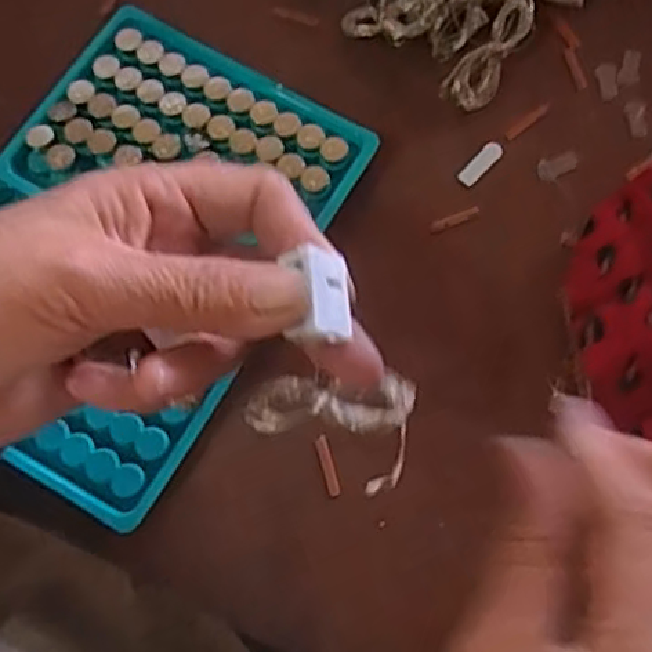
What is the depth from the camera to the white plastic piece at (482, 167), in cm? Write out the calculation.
Opposite edges: (500, 143), (460, 183)
Actual size parallel to the image plane: about 2.5 cm
Size in pixels = sqrt((500 - 460)^2 + (183 - 143)^2) = 57 px
Focal length: about 810 px
Depth = focal length * actual size / size in pixels = 810 * 2.5 / 57 = 35.5 cm
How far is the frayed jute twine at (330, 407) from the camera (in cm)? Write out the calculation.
Opposite edges: (244, 413), (412, 413)
Actual size parallel to the image plane: about 5.4 cm
Size in pixels = 412 - 244 = 168 px
Depth = focal length * actual size / size in pixels = 810 * 5.4 / 168 = 26.0 cm
